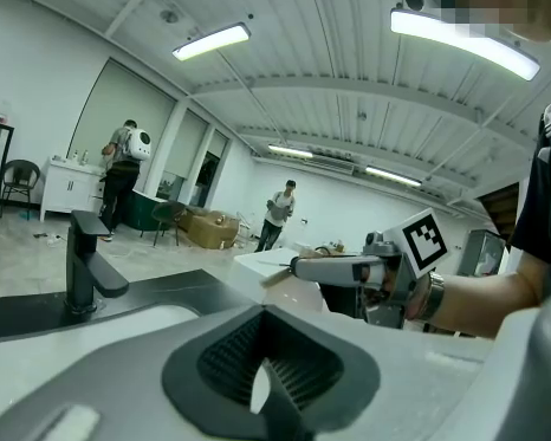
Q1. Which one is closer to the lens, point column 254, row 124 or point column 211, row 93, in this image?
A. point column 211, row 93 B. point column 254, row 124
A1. A

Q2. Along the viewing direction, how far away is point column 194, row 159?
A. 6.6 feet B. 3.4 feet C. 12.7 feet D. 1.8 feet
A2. C

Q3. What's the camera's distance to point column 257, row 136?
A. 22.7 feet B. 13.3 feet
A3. B

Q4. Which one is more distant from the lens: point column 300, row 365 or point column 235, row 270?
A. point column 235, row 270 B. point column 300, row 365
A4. A

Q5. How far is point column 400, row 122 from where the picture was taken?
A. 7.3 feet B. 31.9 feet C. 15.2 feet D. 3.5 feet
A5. A

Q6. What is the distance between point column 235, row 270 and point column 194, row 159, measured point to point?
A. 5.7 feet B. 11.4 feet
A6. B

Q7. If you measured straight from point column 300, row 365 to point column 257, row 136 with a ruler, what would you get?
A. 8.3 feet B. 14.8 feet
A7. B

